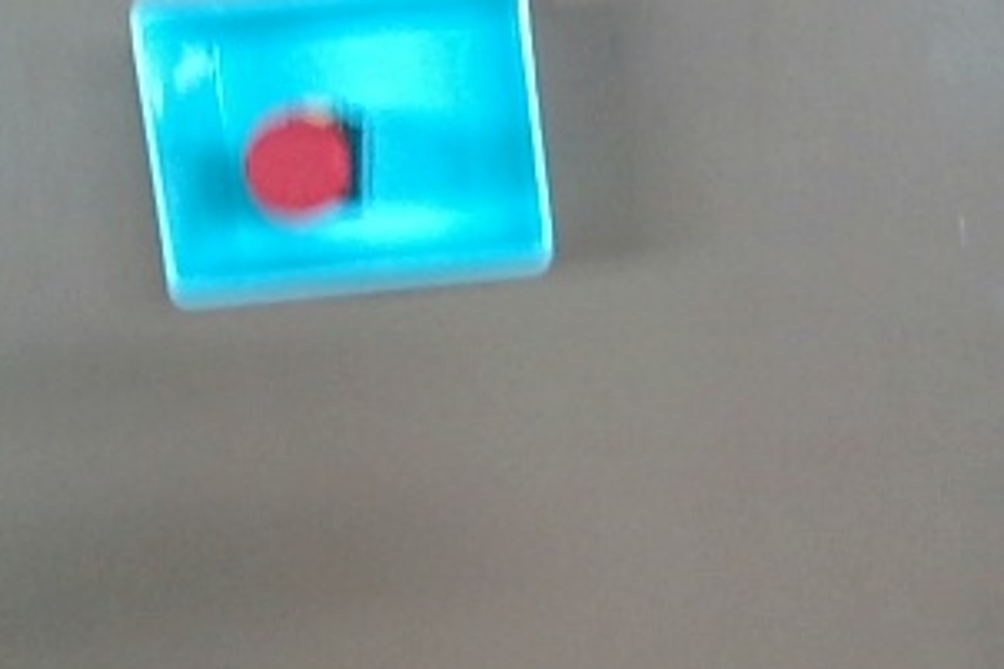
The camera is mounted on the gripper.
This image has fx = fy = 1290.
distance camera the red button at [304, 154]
46.5 cm
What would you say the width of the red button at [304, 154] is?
3.9 cm
